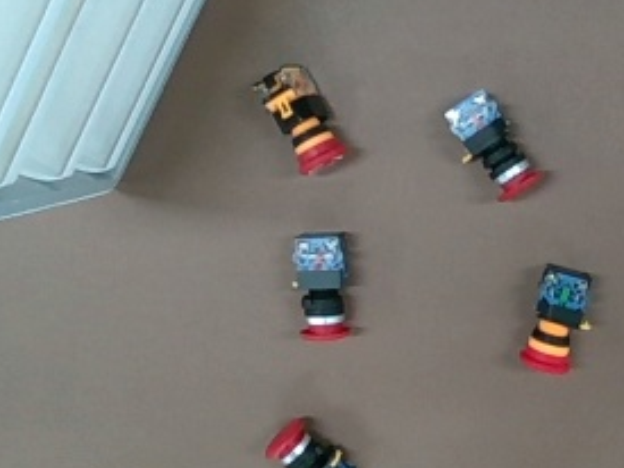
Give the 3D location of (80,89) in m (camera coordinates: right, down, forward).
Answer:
(-0.143, -0.092, 0.584)

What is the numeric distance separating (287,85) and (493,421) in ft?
0.979

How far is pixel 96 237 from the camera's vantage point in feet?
2.350

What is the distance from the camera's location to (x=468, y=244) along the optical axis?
655 mm

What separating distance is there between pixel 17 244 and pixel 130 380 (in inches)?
5.43

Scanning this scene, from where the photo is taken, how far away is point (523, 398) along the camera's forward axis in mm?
665

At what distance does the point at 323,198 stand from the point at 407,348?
132 millimetres

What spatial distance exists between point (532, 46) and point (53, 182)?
344mm

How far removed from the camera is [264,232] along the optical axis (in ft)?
2.255

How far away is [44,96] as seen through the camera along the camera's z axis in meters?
0.540

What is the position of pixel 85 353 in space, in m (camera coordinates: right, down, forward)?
(-0.174, 0.093, 0.735)

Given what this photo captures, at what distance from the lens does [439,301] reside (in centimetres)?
66.7

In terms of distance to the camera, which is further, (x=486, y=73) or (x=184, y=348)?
(x=184, y=348)

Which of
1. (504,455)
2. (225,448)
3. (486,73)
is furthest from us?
(225,448)

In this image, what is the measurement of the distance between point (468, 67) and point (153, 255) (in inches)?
11.11

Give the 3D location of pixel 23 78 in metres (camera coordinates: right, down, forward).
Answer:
(-0.154, -0.085, 0.506)

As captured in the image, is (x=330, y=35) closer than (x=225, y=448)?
Yes

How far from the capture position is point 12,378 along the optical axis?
2.464ft

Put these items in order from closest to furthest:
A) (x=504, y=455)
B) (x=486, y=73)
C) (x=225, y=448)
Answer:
1. (x=486, y=73)
2. (x=504, y=455)
3. (x=225, y=448)

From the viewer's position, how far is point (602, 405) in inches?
25.71

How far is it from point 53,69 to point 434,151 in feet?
0.876

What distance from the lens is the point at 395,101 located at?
65.0 centimetres

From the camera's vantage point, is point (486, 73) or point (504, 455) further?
point (504, 455)
